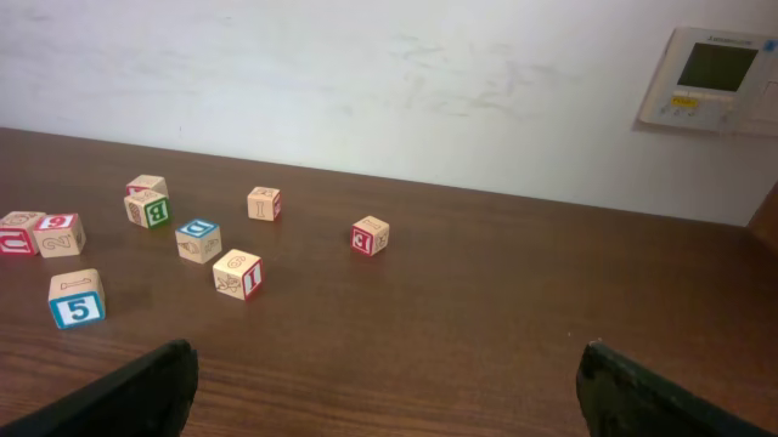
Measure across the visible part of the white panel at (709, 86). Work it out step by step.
True span ≈ 13.0 cm
Endpoints: (703, 130), (717, 30)
Apparent span = sqrt((717 - 703)^2 + (130 - 30)^2) = 101 px
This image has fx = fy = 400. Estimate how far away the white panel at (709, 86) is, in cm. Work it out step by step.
Depth = focal length * true span / apparent span = 400 * 13.0 / 101 = 51.5 cm
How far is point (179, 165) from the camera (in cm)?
58.2
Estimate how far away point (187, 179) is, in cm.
54.9
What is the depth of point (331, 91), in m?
0.580
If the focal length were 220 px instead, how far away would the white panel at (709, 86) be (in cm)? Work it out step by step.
Depth = focal length * true span / apparent span = 220 * 13.0 / 101 = 28.3 cm
